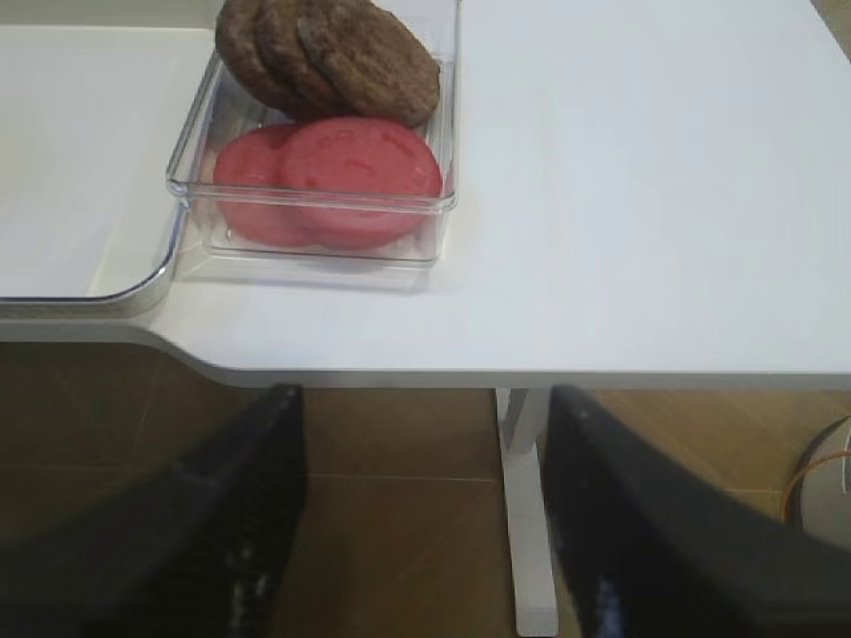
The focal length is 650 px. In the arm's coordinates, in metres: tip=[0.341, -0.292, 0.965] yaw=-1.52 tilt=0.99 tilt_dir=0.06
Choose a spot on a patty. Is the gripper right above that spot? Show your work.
Patty: pixel (376, 63)
Going straight down, the gripper lands at: (430, 592)
Gap right in the picture ≈ -0.030 m
Gap up in the picture ≈ 0.274 m
Picture right, in the arm's axes = (cos(yaw), sin(yaw)) = (cos(-1.52), sin(-1.52)) = (0.051, -0.999)
Picture up, in the arm's axes = (-sin(yaw), cos(yaw)) = (0.999, 0.051)
Move = gap right × picture right + gap up × picture up = -0.030 × (0.051, -0.999) + 0.274 × (0.999, 0.051) = (0.272, 0.044) m
New position = tip + move = (0.341, -0.292) + (0.272, 0.044) = (0.613, -0.248) m
Distance to move = √(0.272² + 0.044²) = 0.276 m
Lined up (within 0.02 m)? 0.276 ≥ 0.02, so no
